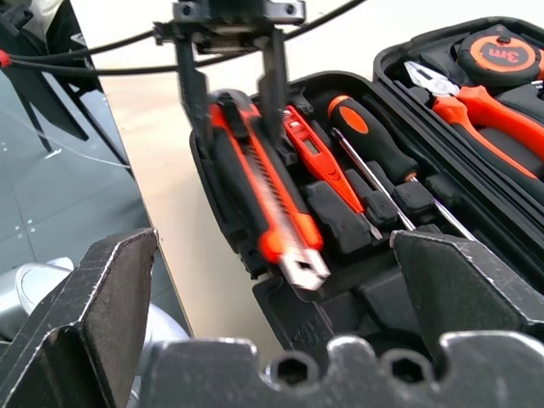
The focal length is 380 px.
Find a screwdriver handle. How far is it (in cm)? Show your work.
Position in the image: (361, 127)
Endpoints: (359, 152), (384, 127)
Apparent size = √((384 - 359)² + (152 - 127)²) = 35 px
True size ≈ 2.3 cm
Depth = focal length × true size / apparent size = 380 × 2.3 / 35 = 25.0 cm
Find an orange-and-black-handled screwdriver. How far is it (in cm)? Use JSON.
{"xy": [315, 154], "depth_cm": 24.8}
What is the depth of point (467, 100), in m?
0.258
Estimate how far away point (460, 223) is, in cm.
21.4
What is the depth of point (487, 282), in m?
0.065
